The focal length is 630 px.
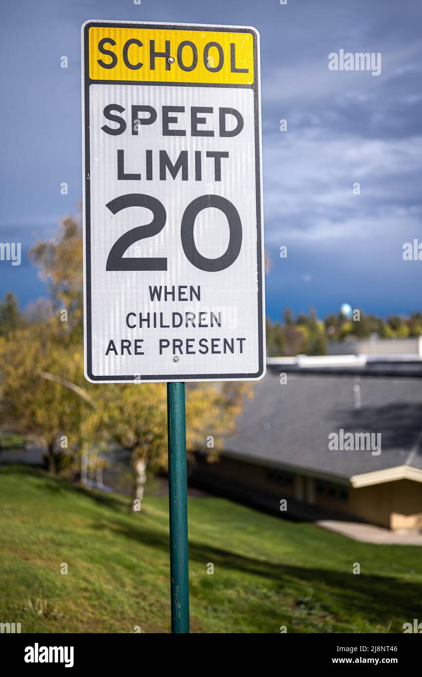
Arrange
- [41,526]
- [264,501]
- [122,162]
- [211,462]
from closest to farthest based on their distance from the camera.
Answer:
[122,162] → [41,526] → [264,501] → [211,462]

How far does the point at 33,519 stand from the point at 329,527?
11.5 m

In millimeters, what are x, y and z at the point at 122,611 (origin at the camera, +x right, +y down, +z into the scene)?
(-1094, 3380, 7848)

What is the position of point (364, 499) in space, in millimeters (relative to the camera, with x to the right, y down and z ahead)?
(5509, 5807, 22797)

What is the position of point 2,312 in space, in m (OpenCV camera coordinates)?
(-8.45, -1.06, 25.67)

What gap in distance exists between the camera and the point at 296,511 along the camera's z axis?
2461cm

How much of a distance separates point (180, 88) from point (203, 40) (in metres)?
0.21

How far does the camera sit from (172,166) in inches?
88.1

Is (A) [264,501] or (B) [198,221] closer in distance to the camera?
(B) [198,221]

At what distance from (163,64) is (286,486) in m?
26.1

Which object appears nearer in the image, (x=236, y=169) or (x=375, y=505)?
(x=236, y=169)

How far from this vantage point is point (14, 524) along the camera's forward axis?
1305 cm

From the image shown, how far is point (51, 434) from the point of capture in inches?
816

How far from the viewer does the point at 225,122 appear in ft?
7.45

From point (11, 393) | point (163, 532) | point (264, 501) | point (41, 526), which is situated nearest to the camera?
point (41, 526)

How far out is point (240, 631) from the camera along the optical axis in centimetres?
786

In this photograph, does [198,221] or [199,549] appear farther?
[199,549]

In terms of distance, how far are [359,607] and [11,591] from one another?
549 centimetres

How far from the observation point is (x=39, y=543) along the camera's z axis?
36.4ft

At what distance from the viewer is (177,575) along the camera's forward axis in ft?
6.96

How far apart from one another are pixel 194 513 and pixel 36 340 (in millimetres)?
9001

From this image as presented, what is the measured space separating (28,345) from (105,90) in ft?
63.6

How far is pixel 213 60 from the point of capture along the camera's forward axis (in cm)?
230
